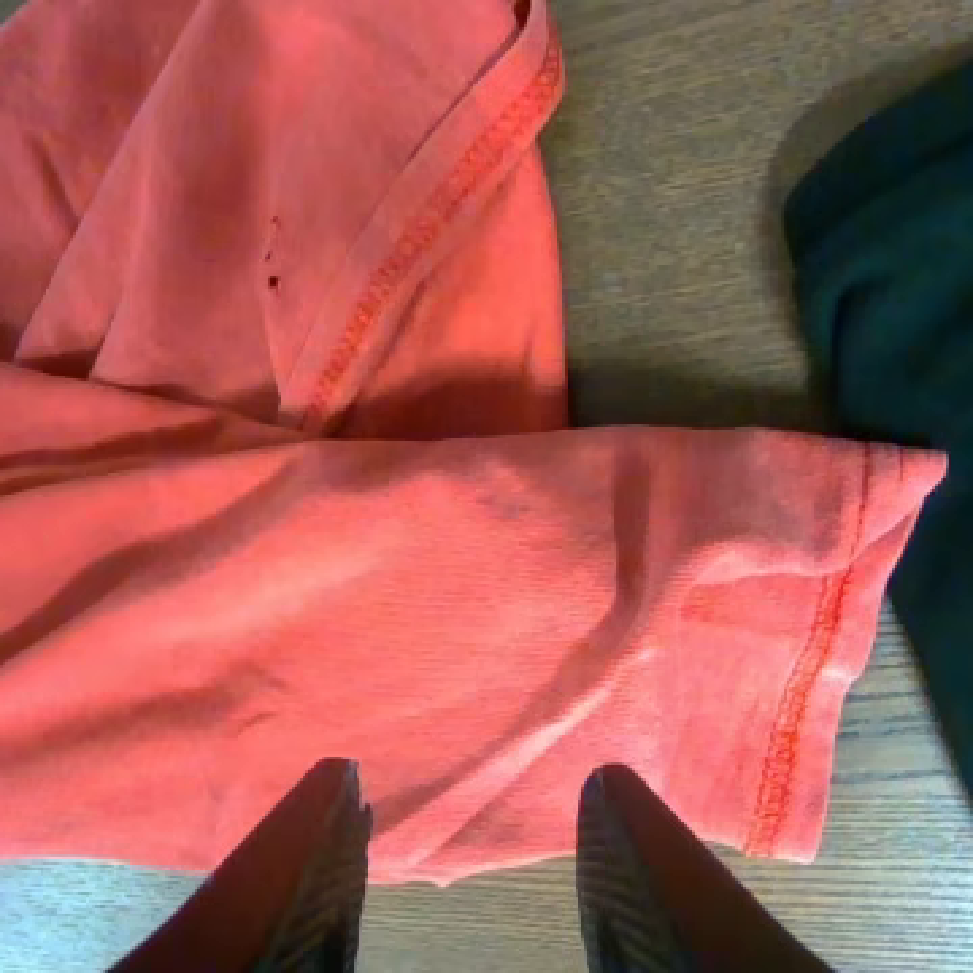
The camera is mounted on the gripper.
Along the image's horizontal axis, which side of the jaws does the red fabric located at (28, 593) fall on? Answer: Left.
Would a 6 centimetres forward shift leave the gripper's fingertips short of the red fabric located at (28, 593)? Answer: Yes.
